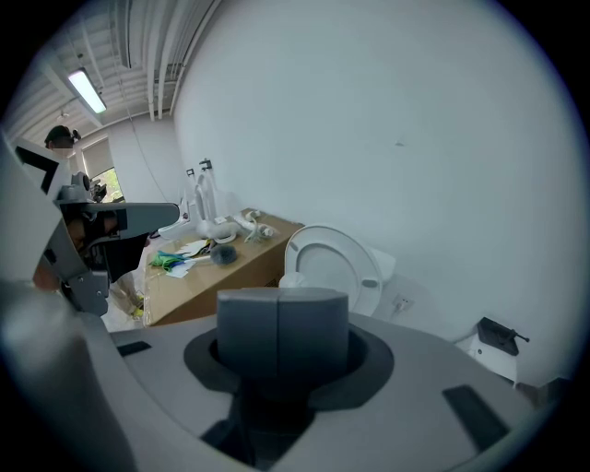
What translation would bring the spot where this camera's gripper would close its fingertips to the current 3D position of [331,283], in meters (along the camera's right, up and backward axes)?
(0.136, -0.095, -0.333)

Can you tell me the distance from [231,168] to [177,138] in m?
2.816

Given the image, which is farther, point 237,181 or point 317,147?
point 237,181

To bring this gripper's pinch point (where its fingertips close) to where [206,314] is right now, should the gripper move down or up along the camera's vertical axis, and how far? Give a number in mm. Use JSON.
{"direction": "down", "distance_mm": 244}

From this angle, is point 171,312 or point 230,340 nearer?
point 230,340

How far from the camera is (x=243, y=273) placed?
0.533 m

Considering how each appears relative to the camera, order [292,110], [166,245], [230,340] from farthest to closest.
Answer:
1. [166,245]
2. [292,110]
3. [230,340]

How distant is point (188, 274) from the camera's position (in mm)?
499

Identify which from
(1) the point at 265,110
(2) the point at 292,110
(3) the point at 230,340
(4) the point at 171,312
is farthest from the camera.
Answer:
(1) the point at 265,110

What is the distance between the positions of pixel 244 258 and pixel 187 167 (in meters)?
2.773

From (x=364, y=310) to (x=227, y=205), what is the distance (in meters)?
1.471

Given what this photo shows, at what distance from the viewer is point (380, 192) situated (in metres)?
0.414

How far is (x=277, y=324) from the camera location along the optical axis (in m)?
0.059

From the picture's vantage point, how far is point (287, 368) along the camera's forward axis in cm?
5.4

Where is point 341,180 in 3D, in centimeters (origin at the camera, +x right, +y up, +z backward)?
(18.7, 22.4, -49.0)

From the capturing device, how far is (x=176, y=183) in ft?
8.034

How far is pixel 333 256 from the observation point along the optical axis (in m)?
0.397

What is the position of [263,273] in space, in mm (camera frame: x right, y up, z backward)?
(-134, -158, -621)

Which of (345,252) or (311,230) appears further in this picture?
(311,230)

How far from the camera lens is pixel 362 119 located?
0.337 m

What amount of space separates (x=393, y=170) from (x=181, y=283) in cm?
86.1

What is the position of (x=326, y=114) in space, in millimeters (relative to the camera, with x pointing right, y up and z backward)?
(125, 452, -400)

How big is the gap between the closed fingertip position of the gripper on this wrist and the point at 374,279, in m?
0.299

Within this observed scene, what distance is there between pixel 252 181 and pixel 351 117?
71.1 cm

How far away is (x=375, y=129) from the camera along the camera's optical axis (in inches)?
12.96

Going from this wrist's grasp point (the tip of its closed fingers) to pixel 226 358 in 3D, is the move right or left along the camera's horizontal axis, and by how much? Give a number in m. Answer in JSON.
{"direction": "left", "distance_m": 0.027}

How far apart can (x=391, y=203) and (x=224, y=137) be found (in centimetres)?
122.0
